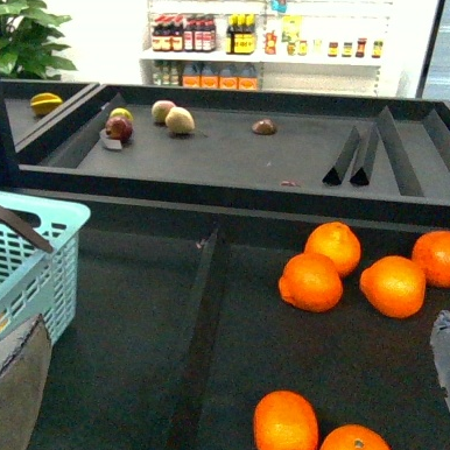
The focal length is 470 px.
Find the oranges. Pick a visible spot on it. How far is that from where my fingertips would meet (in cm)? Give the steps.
Where the fingertips would meet: pixel (229, 324), depth ≈ 10.0 cm
Oranges: pixel (340, 264), depth ≈ 74.5 cm
Forward = object depth − fingertip depth = 74.5 − 10.0 = 64.5 cm
Right of the fingertips ≈ 23.0 cm
Down from the fingertips ≈ 4.8 cm
Distance = √(forward² + right² + down²) = √(64.5² + 23.0² + 4.8²) = 68.6 cm
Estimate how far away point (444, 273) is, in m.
0.717
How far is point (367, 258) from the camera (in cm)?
81.6
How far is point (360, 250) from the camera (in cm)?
77.3
